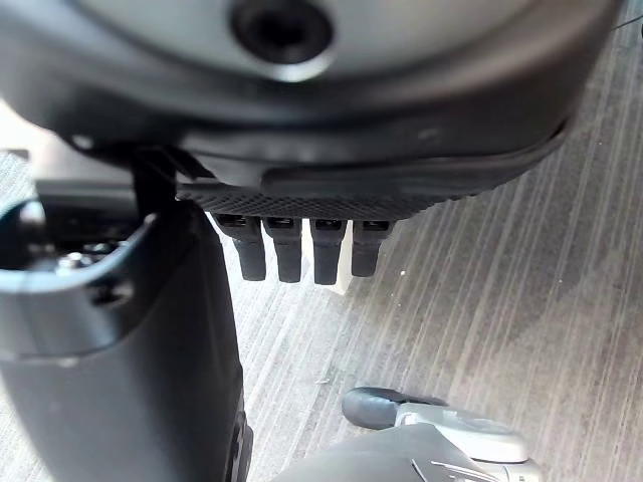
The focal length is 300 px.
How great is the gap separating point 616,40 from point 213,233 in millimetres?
1145

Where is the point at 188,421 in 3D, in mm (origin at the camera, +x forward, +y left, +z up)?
(60, 26, -34)

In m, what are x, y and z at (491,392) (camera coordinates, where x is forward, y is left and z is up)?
(0.551, -0.311, -0.256)

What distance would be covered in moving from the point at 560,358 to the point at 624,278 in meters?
0.207

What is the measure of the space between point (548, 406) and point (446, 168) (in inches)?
26.40

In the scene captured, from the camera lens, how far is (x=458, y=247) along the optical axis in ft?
2.087

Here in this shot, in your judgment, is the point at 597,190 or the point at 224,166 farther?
the point at 597,190

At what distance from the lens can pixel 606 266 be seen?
0.588m

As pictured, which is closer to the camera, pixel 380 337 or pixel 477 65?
pixel 477 65

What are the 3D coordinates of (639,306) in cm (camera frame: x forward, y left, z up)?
(56.0, -59.8, -10.4)

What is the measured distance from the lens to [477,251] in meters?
0.628

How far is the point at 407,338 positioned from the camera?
59.7 centimetres

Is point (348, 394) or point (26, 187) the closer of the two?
point (348, 394)

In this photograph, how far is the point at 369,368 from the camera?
59.3 cm

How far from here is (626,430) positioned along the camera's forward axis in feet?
1.661

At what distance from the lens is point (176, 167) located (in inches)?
2.41

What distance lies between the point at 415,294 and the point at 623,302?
14.99 inches

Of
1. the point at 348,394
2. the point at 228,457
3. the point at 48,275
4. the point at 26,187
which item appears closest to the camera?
the point at 48,275

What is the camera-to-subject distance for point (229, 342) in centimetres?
8.1

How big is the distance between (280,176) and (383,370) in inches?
23.37

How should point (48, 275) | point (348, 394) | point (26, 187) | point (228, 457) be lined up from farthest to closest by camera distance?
1. point (26, 187)
2. point (348, 394)
3. point (228, 457)
4. point (48, 275)

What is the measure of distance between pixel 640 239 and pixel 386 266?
1.647 ft

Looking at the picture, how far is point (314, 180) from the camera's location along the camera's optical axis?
64mm
